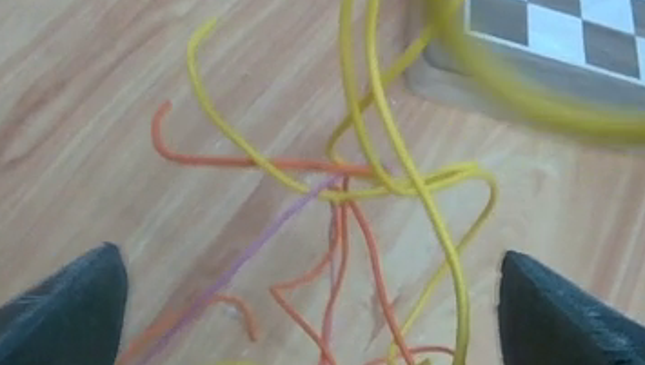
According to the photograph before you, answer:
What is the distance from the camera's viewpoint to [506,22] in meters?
0.384

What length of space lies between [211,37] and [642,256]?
0.225 metres

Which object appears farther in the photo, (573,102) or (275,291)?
(573,102)

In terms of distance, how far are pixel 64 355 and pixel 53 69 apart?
24.2 centimetres

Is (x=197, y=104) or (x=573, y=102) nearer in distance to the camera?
(x=197, y=104)

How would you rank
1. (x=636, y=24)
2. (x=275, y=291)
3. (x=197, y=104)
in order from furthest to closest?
(x=636, y=24) → (x=197, y=104) → (x=275, y=291)

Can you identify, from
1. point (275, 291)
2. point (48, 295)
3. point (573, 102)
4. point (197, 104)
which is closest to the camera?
point (48, 295)

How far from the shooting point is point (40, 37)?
33.7 cm

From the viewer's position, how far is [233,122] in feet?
1.122

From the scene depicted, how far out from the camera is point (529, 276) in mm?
131

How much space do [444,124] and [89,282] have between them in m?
0.271

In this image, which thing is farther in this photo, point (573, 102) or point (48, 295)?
point (573, 102)

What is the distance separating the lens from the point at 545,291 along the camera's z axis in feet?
0.401

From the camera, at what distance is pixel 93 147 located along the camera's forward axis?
0.317 meters

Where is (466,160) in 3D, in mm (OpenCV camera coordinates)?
(67, -10, 367)

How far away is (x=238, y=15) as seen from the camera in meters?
0.373

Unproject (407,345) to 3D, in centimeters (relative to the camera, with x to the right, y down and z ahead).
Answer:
(3.4, 6.5, 31.3)

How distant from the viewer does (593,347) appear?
0.329 ft

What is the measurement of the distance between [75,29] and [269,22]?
90 millimetres

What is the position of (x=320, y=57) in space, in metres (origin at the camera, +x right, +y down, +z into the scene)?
(-0.001, -0.060, 0.374)

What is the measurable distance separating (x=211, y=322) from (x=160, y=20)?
0.145m

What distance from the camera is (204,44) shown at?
14.14 inches

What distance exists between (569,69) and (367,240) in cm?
13.7
